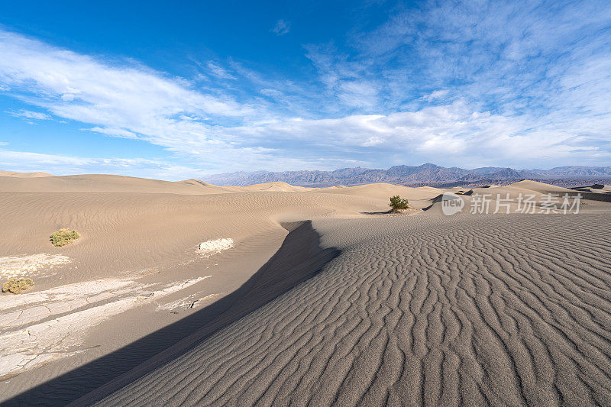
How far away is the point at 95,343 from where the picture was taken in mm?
5480

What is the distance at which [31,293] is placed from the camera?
7.82 metres

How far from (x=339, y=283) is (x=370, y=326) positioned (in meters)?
1.75

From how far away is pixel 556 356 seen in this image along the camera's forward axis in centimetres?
210

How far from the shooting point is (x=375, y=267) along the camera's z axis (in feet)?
18.0

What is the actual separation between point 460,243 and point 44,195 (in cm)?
2568

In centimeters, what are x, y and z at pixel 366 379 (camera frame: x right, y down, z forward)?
(53, 153, 218)

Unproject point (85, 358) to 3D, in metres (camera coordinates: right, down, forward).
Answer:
(-4.36, 3.08, 4.98)

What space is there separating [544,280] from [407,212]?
18500 millimetres

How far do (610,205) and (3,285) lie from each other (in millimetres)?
40067

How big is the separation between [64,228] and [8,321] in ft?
26.5

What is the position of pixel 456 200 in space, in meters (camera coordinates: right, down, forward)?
(13.53, -0.27, 22.47)

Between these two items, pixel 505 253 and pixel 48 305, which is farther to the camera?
pixel 48 305

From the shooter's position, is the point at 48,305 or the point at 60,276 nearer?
the point at 48,305

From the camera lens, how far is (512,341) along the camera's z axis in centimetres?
239

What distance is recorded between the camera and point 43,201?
54.1ft

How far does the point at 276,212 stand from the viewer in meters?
19.8

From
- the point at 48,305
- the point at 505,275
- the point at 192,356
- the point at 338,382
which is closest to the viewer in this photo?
the point at 338,382

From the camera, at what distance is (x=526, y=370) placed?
2.01 meters

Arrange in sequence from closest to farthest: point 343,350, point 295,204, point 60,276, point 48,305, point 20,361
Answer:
point 343,350
point 20,361
point 48,305
point 60,276
point 295,204

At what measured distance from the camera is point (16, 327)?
6.02 metres

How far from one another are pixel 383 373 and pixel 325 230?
32.5 feet

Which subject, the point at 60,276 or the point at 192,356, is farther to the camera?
the point at 60,276
